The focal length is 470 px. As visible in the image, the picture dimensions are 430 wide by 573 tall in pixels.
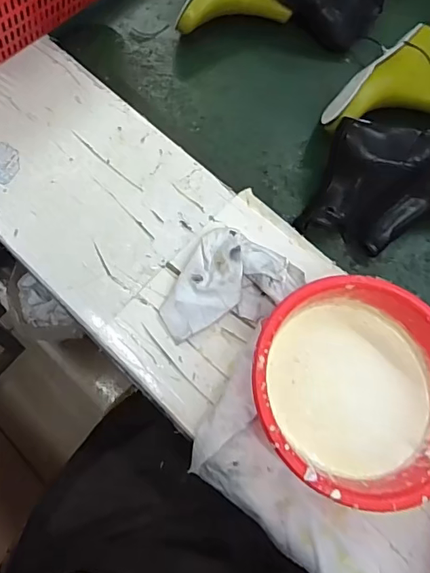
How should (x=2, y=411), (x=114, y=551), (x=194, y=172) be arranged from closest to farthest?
1. (x=114, y=551)
2. (x=194, y=172)
3. (x=2, y=411)

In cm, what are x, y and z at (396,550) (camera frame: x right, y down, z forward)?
(16.2, 23.7, 50.3)

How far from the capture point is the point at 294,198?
61.4 cm

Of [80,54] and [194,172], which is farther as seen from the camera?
[80,54]

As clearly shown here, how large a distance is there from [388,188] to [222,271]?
0.728 ft

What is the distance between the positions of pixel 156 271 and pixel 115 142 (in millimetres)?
173

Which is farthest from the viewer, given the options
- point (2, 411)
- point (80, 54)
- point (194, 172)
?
point (2, 411)

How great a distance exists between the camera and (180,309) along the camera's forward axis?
0.52 m

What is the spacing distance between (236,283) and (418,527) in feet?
0.92

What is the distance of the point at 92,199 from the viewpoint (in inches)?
21.32

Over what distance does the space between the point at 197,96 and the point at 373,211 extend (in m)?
0.28

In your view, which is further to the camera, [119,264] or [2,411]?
[2,411]

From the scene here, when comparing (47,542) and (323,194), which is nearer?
(47,542)

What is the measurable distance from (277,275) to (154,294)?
0.441ft

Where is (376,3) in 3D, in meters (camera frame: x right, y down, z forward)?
(0.247, -0.434, 0.695)

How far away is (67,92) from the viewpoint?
22.28 inches

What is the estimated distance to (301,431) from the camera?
19.14 inches

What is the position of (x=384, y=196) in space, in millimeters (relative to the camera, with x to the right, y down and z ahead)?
(196, -109, 569)

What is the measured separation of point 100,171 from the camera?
548mm

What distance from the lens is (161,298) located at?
1.712 ft

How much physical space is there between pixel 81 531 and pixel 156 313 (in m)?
0.22

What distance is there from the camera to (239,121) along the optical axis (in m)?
0.64

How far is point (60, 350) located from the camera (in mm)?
1235
